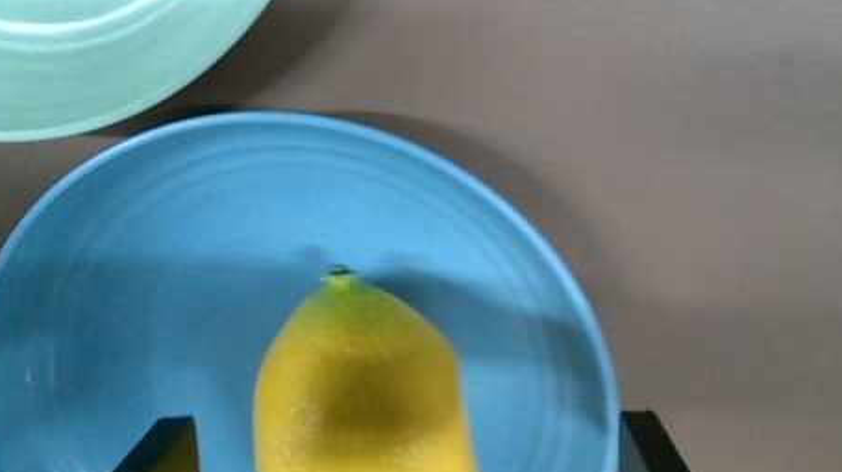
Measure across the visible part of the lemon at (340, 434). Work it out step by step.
Physical span ≈ 5.5 cm
Endpoints: (254, 447), (467, 417)
Span in pixels = √((467 - 254)² + (447 - 417)²) = 215 px
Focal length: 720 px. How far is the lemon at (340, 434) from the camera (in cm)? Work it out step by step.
Depth = focal length × physical span / span in pixels = 720 × 5.5 / 215 = 18.4 cm
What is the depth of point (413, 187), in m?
0.202
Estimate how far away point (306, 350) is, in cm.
18.5
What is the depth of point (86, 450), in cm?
22.8
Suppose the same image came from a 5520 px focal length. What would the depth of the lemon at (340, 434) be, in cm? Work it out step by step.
Depth = focal length × physical span / span in pixels = 5520 × 5.5 / 215 = 141.2 cm
